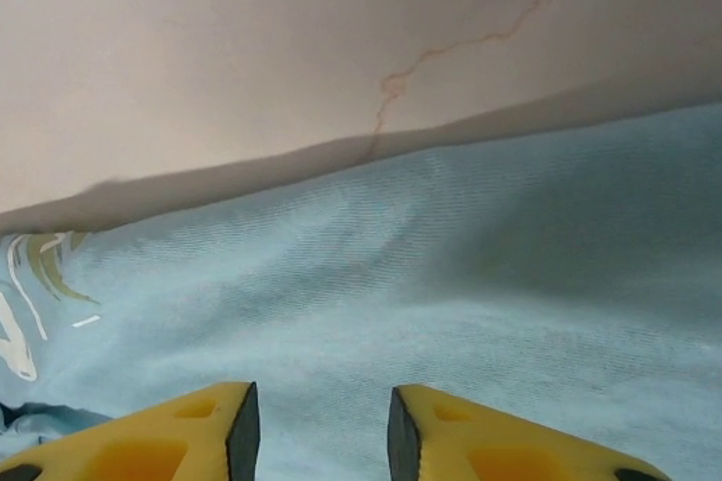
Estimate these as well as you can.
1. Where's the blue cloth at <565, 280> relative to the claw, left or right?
right
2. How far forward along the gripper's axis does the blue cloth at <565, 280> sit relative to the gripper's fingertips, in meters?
approximately 0.01 meters
